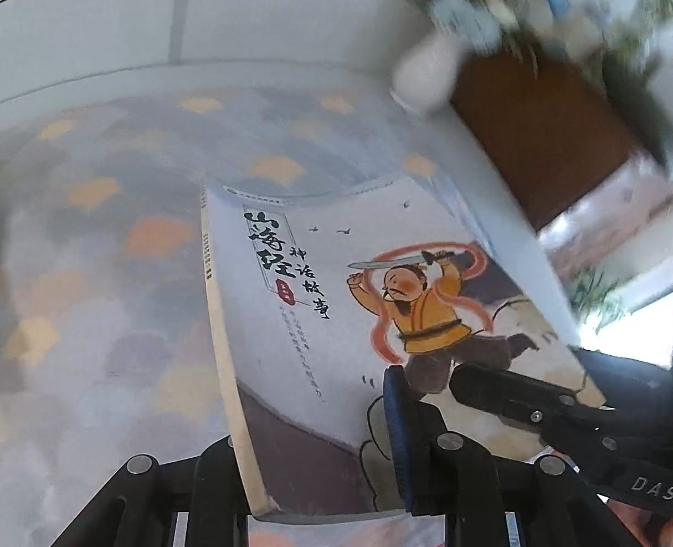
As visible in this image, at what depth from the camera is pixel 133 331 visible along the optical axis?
0.756 feet

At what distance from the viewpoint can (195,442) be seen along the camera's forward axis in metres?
0.209

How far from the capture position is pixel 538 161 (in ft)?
1.434

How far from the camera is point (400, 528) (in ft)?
0.709

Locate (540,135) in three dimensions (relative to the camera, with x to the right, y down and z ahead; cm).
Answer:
(30.8, -21.5, 42.1)

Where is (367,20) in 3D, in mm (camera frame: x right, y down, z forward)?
(46, -408, 437)

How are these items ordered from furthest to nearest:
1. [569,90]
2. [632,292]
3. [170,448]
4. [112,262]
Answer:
1. [632,292]
2. [569,90]
3. [112,262]
4. [170,448]

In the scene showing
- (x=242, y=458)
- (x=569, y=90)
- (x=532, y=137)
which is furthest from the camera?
(x=532, y=137)

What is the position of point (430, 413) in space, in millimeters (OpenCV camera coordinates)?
(28, 42, 93)

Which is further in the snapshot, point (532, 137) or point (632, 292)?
point (632, 292)

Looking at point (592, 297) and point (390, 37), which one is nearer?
point (390, 37)

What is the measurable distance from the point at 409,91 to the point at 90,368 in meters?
0.542

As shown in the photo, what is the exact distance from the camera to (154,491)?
58 mm

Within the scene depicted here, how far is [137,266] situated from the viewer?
255 millimetres

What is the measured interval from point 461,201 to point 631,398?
361 millimetres

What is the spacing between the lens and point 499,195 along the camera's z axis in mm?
482

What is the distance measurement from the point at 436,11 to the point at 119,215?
0.463m

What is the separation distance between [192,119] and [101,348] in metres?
0.276

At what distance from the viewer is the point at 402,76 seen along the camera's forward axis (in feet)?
1.531

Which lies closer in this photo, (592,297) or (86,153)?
(86,153)

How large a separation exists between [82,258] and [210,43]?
36.2cm

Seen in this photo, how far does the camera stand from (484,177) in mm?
491

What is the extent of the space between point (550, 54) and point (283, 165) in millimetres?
432
